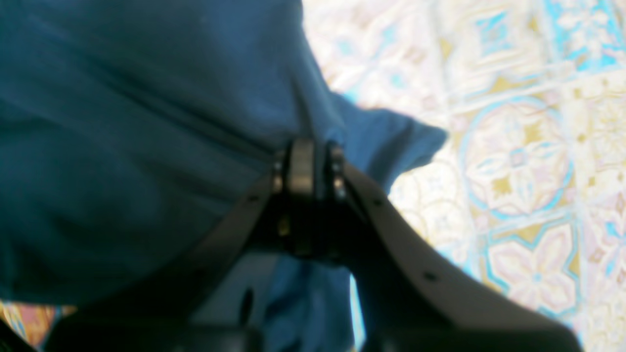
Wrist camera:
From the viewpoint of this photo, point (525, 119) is 189 millimeters away.
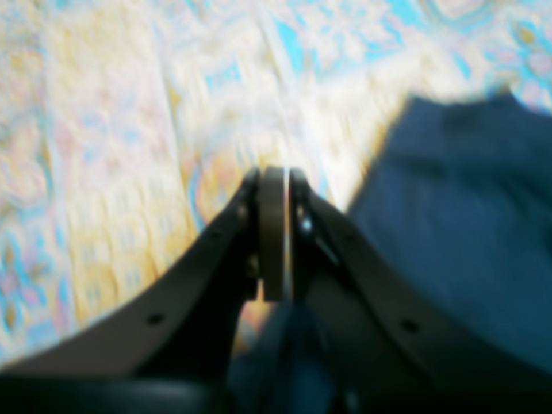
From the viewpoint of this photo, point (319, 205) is 96 millimeters away.
